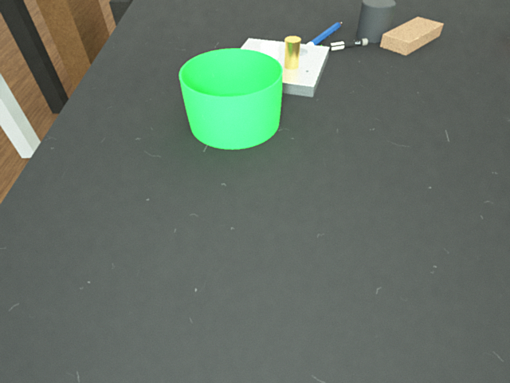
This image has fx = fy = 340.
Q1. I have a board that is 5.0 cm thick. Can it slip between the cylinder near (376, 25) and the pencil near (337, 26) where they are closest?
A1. No.

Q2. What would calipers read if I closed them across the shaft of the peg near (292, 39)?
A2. 2.1 cm.

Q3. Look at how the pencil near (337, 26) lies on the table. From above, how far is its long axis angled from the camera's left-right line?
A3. 55°.

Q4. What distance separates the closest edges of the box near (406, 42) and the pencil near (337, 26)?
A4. 8.4 cm.

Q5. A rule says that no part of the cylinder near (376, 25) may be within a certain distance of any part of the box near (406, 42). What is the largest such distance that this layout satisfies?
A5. 0.6 cm.

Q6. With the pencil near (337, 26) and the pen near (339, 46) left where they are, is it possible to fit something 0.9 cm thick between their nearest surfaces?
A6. No.

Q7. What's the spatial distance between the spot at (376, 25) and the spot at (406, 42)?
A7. 5.6 cm.

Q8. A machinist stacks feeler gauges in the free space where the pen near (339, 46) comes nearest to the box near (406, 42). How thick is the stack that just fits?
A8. 2.0 cm.

